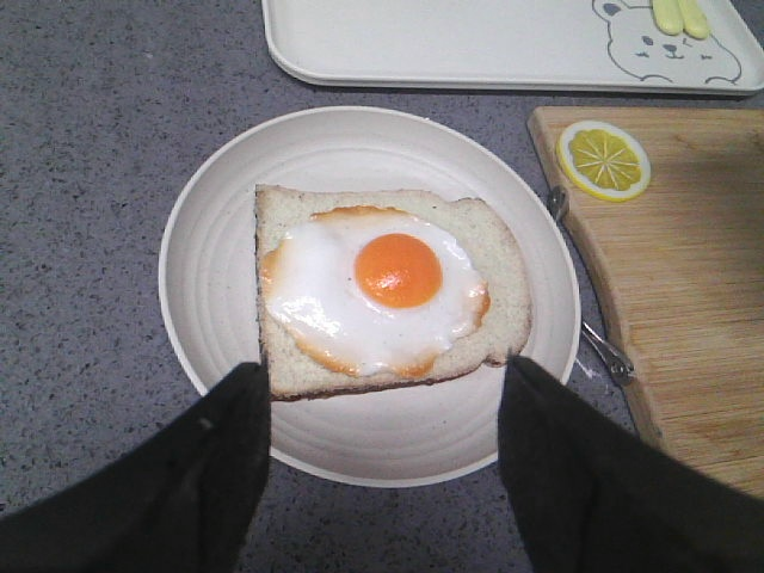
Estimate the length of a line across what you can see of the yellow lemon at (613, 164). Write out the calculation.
True size: about 5.9 cm
Endpoints: (560, 138), (648, 182)
Size in pixels = sqrt((648 - 560)^2 + (182 - 138)^2) = 98 px
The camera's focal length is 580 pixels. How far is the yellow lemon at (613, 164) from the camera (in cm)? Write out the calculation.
Distance = focal length * true size / size in pixels = 580 * 5.9 / 98 = 34.9 cm
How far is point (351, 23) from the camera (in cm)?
39.9
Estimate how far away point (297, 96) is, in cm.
35.9
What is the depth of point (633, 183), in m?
0.351
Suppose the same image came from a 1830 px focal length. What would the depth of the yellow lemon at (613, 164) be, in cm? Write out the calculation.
Distance = focal length * true size / size in pixels = 1830 * 5.9 / 98 = 110.2 cm
